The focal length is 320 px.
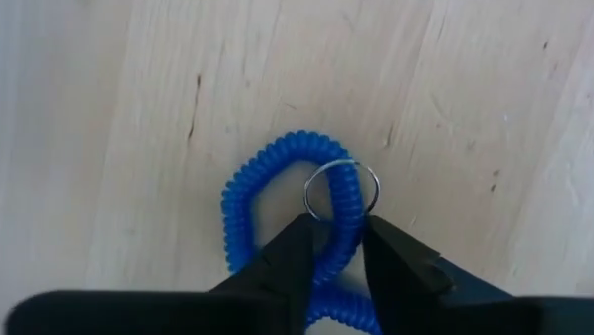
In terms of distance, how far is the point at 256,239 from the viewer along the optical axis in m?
0.10

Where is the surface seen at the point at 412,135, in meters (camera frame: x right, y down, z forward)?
(0.035, -0.010, 0.096)

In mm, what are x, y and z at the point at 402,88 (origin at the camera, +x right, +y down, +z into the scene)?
(31, -23, 95)

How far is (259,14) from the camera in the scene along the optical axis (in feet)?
0.31

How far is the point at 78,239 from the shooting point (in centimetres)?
10.9

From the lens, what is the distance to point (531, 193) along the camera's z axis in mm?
95

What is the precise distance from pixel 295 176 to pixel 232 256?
0.103 ft

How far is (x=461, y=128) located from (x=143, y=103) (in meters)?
0.10

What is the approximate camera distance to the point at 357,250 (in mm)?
103

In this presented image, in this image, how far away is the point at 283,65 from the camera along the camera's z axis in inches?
3.81

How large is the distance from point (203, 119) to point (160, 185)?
26 mm

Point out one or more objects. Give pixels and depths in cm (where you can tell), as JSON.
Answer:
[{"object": "blue coil", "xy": [336, 221], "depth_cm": 9.8}, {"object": "small metal ring", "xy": [341, 190]}]

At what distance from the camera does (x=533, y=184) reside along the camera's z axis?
9.5cm

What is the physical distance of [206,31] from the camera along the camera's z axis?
9.8 cm

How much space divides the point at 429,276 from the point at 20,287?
5.22 inches
